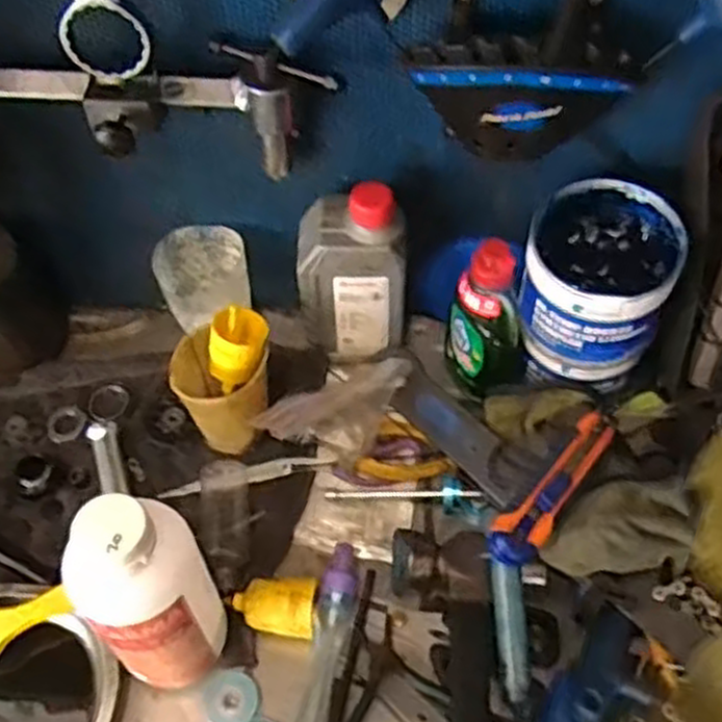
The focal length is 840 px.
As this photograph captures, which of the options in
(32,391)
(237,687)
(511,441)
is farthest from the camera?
(32,391)

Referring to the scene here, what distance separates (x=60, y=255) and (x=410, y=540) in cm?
37.1

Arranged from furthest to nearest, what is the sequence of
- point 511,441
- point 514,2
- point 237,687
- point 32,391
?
1. point 32,391
2. point 511,441
3. point 237,687
4. point 514,2

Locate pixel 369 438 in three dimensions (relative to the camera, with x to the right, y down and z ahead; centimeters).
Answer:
(0.7, 6.0, 65.1)

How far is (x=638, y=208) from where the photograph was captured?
0.581m

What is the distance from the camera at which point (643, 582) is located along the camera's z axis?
0.554 m

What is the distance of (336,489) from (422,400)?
0.319 ft

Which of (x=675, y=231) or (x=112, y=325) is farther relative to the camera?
(x=112, y=325)

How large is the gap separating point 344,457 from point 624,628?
236mm

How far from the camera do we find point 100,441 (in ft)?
2.137

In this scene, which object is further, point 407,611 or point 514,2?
point 407,611

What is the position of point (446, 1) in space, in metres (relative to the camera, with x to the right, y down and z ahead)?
(0.051, -0.215, 0.498)

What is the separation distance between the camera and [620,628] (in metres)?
0.561

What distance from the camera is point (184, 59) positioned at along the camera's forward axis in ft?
1.751

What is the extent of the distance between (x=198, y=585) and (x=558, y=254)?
0.325m

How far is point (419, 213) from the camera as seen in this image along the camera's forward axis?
66.8cm

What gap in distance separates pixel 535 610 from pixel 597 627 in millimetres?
45

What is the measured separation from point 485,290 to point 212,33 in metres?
0.253

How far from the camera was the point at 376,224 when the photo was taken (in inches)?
22.68

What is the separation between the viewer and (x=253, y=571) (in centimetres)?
62.2

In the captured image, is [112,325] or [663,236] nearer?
[663,236]

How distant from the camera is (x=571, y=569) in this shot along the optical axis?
55.8cm

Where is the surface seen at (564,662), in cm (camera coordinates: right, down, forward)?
(13.9, 20.6, 57.3)
